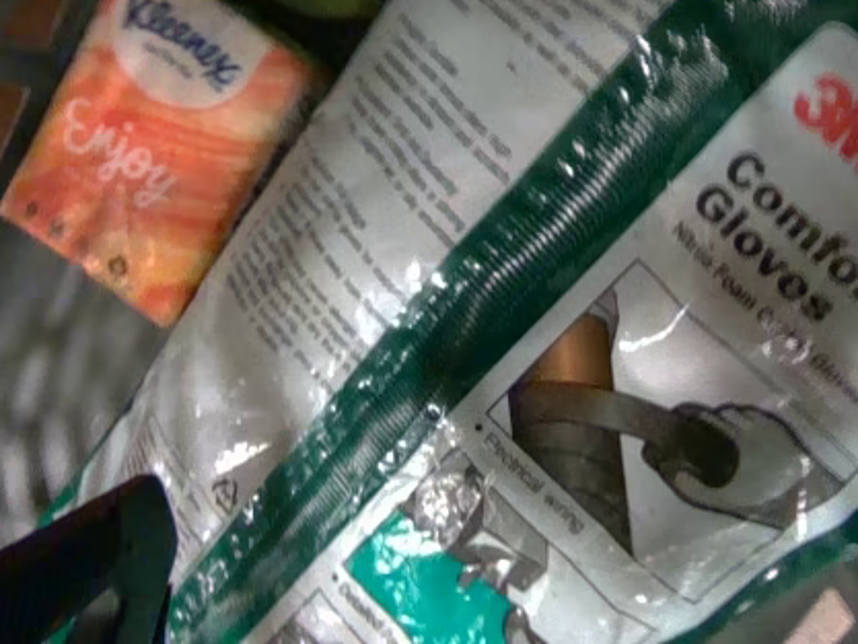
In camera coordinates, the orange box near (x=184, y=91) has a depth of 15.0 cm.
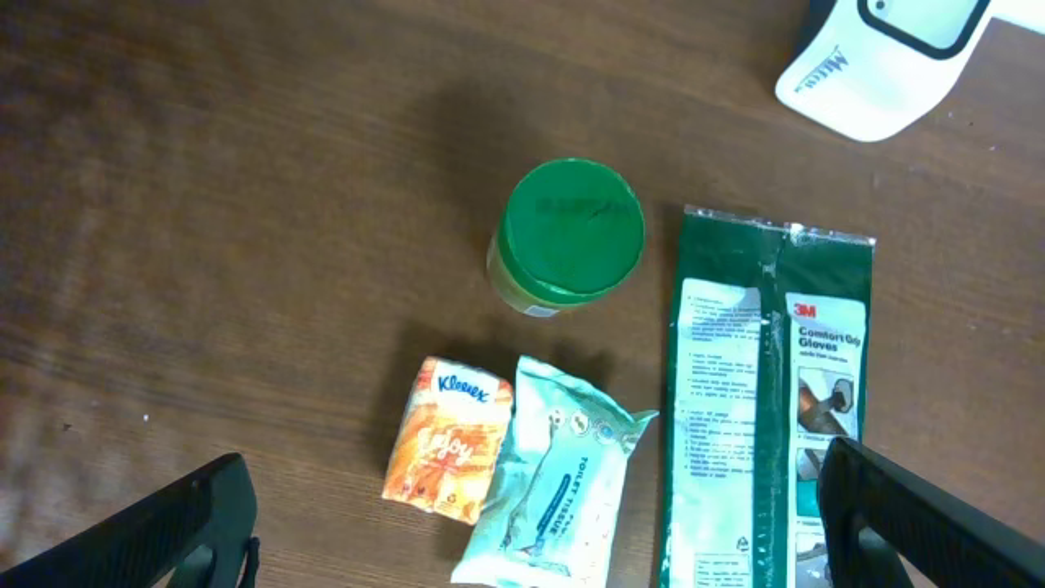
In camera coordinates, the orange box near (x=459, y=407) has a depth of 27.7 cm.
